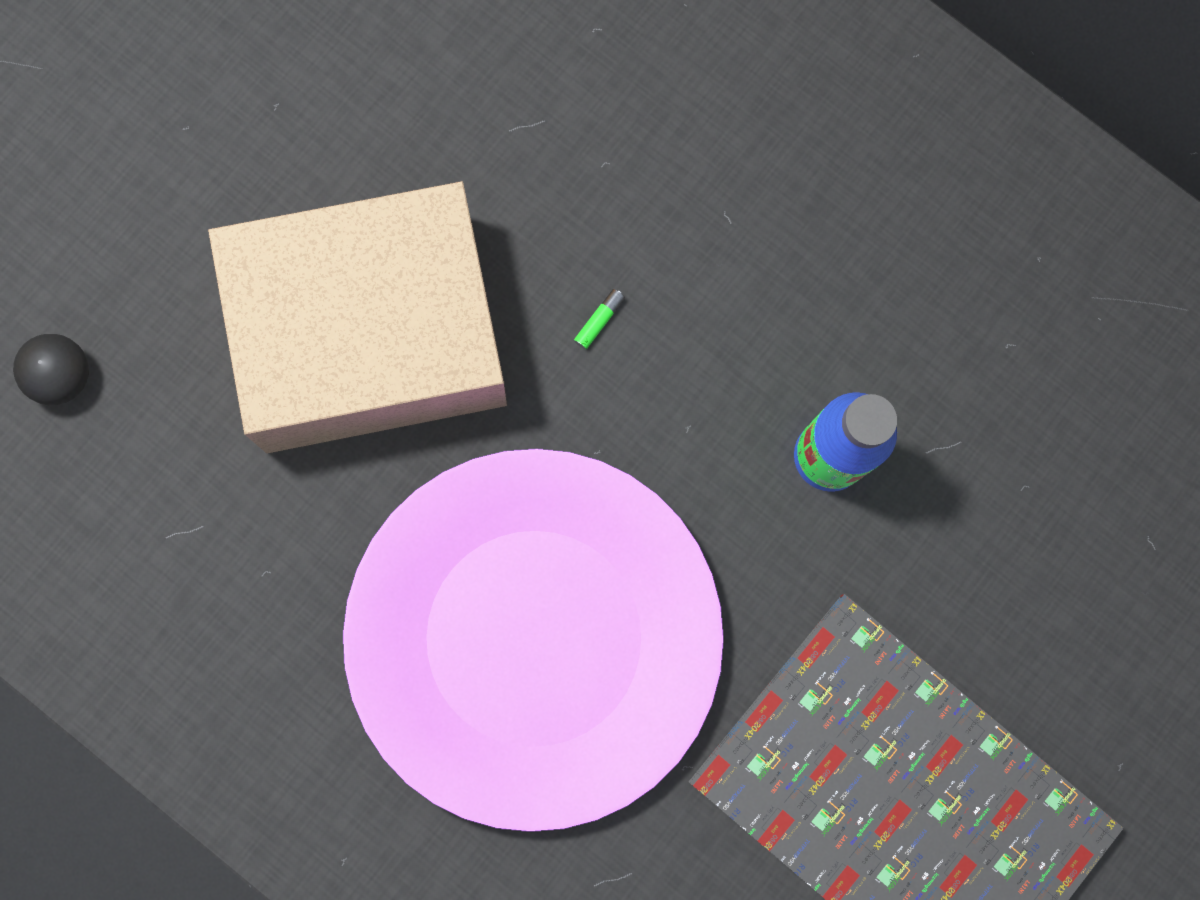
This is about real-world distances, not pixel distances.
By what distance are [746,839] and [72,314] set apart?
562mm

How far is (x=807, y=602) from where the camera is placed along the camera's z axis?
41.40 inches

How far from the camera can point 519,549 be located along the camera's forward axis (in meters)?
1.047

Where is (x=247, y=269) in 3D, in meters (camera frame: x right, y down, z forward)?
(-0.219, -0.112, 0.994)

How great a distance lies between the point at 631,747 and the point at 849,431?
0.833 feet

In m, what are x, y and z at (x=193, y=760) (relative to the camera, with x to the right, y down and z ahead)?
(-0.260, 0.199, 1.024)

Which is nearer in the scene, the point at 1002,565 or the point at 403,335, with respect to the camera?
the point at 403,335

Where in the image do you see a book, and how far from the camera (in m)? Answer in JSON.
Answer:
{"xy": [897, 780], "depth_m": 1.023}

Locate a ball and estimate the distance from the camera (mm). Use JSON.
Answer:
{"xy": [51, 369], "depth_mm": 1014}

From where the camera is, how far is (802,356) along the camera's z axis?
3.533 ft

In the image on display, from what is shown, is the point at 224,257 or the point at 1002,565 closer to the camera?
the point at 224,257

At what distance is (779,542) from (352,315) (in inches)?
12.40

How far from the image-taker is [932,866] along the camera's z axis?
101.6 centimetres

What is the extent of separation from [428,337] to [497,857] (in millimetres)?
334

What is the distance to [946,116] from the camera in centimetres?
110.6

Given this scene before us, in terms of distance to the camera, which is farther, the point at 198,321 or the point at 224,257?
the point at 198,321

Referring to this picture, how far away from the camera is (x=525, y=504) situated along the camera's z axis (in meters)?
1.046

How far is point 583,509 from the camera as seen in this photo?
41.18 inches

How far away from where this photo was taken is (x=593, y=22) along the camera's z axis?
43.66 inches
